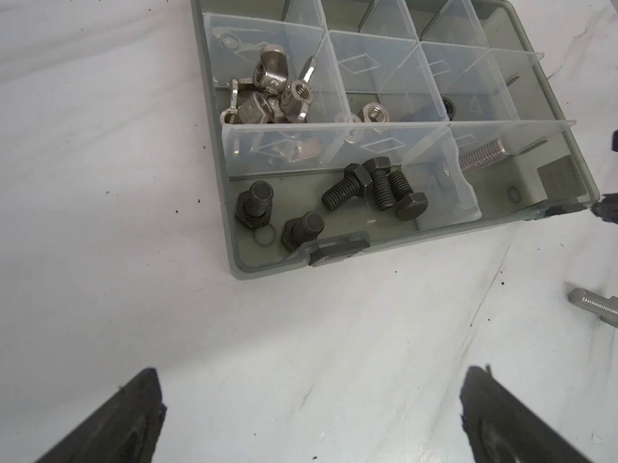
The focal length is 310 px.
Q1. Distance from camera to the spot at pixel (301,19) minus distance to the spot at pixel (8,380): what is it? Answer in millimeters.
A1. 66 millimetres

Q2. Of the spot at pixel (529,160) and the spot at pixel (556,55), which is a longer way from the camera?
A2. the spot at pixel (556,55)

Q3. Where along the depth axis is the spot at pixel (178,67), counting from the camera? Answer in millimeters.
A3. 210 millimetres

